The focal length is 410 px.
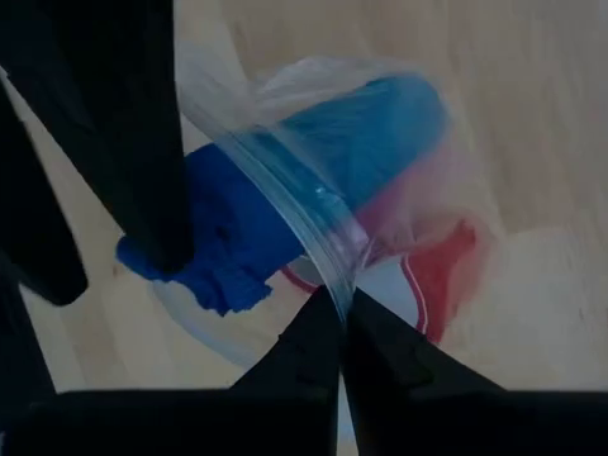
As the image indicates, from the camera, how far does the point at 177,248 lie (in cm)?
9.3

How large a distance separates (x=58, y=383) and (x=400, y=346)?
1.181 ft

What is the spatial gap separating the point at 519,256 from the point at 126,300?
0.282 metres

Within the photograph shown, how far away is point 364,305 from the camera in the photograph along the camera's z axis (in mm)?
89

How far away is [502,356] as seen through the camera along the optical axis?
256 mm

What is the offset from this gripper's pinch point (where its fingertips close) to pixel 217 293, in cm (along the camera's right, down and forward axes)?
(-3.3, -0.1, 0.3)

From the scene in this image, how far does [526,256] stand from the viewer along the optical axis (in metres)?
0.250

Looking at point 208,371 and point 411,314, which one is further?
point 208,371

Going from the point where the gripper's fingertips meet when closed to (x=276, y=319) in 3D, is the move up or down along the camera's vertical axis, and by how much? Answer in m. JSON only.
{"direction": "down", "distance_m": 0.045}

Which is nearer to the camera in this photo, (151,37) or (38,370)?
(151,37)

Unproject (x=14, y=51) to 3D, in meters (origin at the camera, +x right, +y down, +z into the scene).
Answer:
(-0.049, -0.030, 0.068)

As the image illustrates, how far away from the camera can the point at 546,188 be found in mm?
247

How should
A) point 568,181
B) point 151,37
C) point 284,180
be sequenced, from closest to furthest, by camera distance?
point 151,37 → point 284,180 → point 568,181

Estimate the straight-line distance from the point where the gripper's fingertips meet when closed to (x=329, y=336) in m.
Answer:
0.036

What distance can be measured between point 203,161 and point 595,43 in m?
0.247

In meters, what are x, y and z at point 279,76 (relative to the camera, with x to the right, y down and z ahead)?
(-0.017, -0.102, 0.278)

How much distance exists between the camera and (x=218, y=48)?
11.24 inches

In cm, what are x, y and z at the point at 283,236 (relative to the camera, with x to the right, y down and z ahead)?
(-0.6, 0.2, 11.4)

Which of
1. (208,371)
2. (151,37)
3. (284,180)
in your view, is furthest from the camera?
(208,371)

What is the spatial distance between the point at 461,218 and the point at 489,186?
25 mm

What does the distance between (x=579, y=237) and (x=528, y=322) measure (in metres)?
0.059

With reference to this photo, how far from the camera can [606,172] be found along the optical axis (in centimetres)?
23.9

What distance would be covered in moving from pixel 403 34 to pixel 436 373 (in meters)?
0.248

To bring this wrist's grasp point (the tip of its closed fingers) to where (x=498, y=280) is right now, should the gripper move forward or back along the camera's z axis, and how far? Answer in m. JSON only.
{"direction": "forward", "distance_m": 0.145}

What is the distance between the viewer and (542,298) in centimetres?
24.9

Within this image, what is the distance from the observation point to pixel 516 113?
0.817 ft

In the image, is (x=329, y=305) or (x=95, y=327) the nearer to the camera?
(x=329, y=305)
